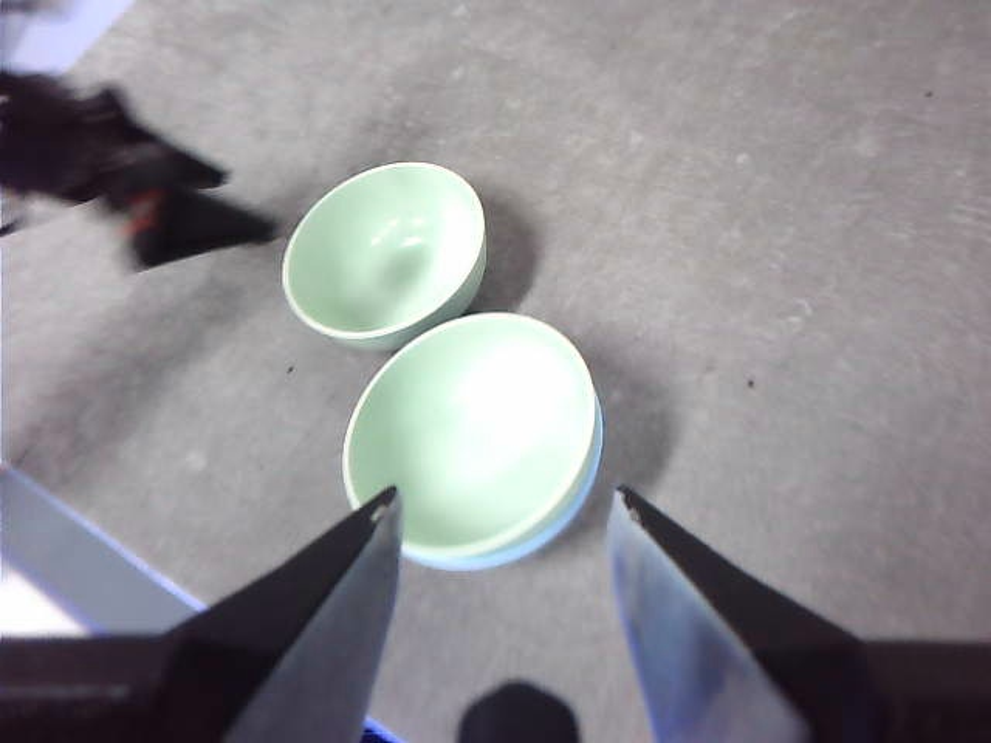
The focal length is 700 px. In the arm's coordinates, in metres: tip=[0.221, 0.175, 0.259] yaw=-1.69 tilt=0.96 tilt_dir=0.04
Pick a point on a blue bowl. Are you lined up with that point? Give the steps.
Blue bowl: pixel (536, 539)
Spot straight below the gripper: (614, 695)
Offset right in the image ~ -0.027 m
Offset up in the image ~ 0.059 m
Image right, in the arm's axes = (cos(yaw), sin(yaw)) = (cos(-1.69), sin(-1.69)) = (-0.119, -0.993)
Image up, in the arm's axes = (-sin(yaw), cos(yaw)) = (0.993, -0.119)
Move = offset right * image right + offset up * image up = -0.027 * (-0.119, -0.993) + 0.059 * (0.993, -0.119) = (0.062, 0.020) m
Target = tip + move = (0.221, 0.175) + (0.062, 0.020) = (0.283, 0.195) m
Distance to move = sqrt(0.062**2 + 0.020**2) = 0.065 m
Lined up (within 0.02 m)? 0.065 >= 0.02, so no
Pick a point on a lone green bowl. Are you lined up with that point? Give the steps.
Lone green bowl: pixel (384, 249)
Spot straight below the gripper: (614, 695)
Offset right in the image ~ -0.140 m
Offset up in the image ~ 0.291 m
Image right, in the arm's axes = (cos(yaw), sin(yaw)) = (cos(-1.69), sin(-1.69)) = (-0.119, -0.993)
Image up, in the arm's axes = (-sin(yaw), cos(yaw)) = (0.993, -0.119)
Move = offset right * image right + offset up * image up = -0.140 * (-0.119, -0.993) + 0.291 * (0.993, -0.119) = (0.306, 0.104) m
Target = tip + move = (0.221, 0.175) + (0.306, 0.104) = (0.527, 0.279) m
Distance to move = sqrt(0.306**2 + 0.104**2) = 0.323 m
Lined up (within 0.02 m)? 0.323 >= 0.02, so no
